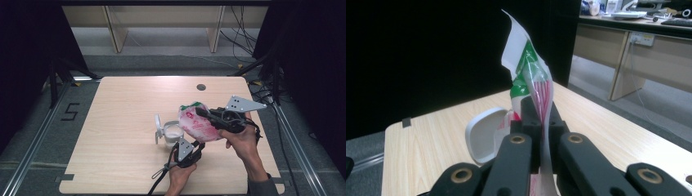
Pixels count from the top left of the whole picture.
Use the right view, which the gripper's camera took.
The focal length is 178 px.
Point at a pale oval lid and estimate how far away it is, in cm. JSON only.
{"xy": [485, 132], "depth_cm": 24.2}
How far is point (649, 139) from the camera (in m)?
0.45
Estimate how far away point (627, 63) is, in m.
1.62
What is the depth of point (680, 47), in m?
1.27
